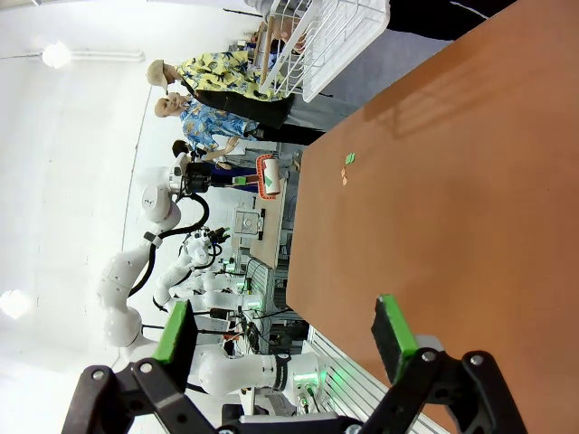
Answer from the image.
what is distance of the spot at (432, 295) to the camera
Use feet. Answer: 1.6 feet
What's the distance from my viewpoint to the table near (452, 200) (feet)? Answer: 1.5 feet
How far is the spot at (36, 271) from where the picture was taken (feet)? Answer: 9.9 feet
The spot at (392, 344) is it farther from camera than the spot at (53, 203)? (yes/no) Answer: no
